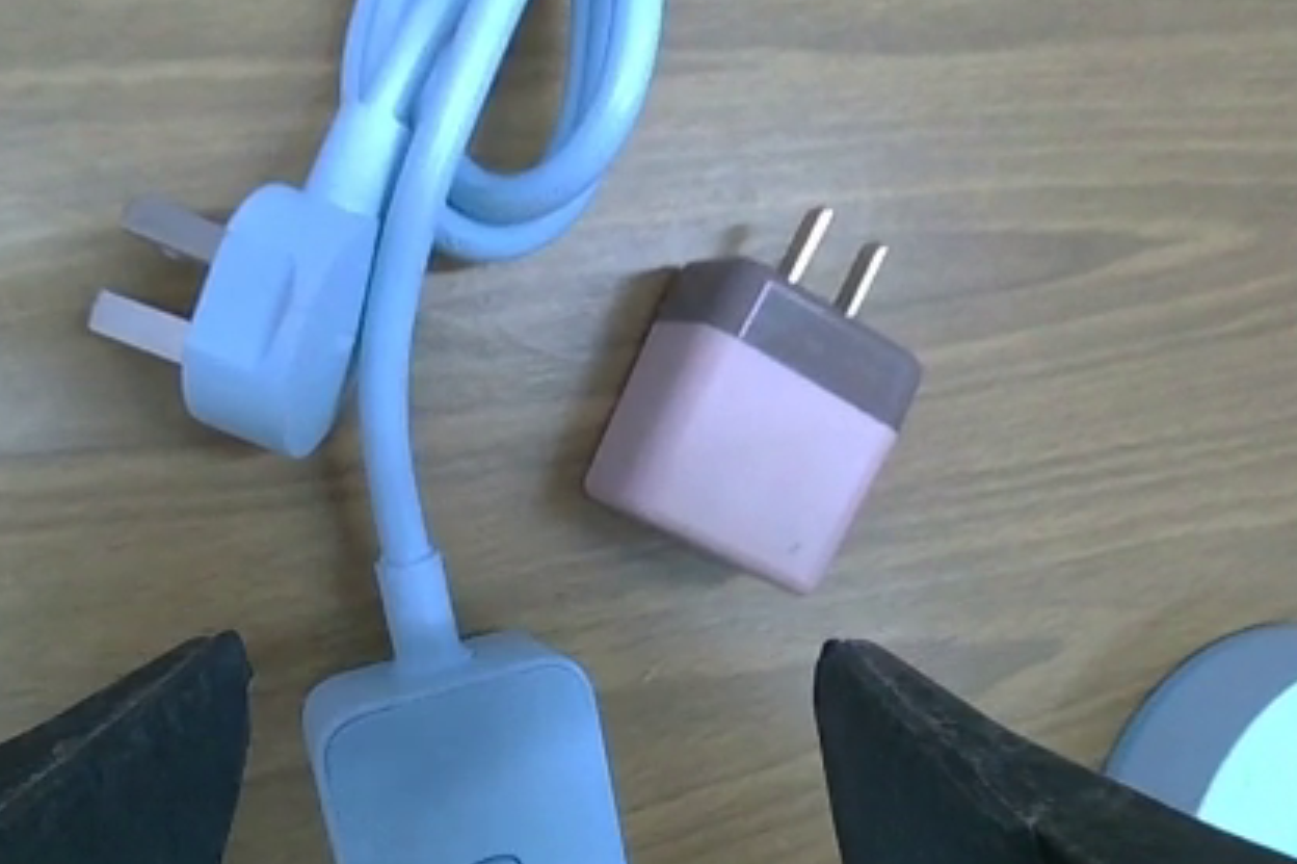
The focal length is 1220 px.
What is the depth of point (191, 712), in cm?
13.2
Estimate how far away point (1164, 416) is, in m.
0.257
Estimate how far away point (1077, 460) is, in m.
0.250
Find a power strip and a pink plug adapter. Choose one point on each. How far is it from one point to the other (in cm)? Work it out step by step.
Power strip: at (462, 778), depth ≈ 18.4 cm
Pink plug adapter: at (762, 410), depth ≈ 19.3 cm
Offset across the image ≈ 7.3 cm
Depth offset = 19.3 - 18.4 = 0.9 cm
Straight-line distance = √(offset across the image² + depth offset²) = √(7.3² + 0.9²) = 7.4 cm
